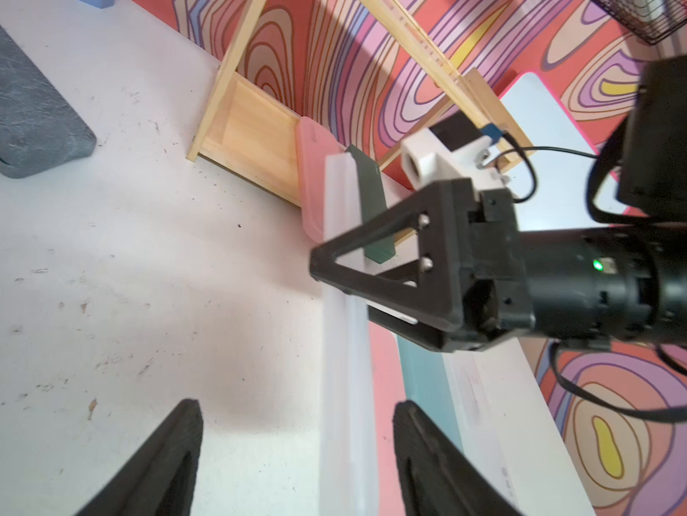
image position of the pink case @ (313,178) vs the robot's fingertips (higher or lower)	higher
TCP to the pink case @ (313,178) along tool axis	31.5 cm
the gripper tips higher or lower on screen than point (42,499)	higher
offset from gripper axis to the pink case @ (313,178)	1.6 cm right and 0.0 cm up
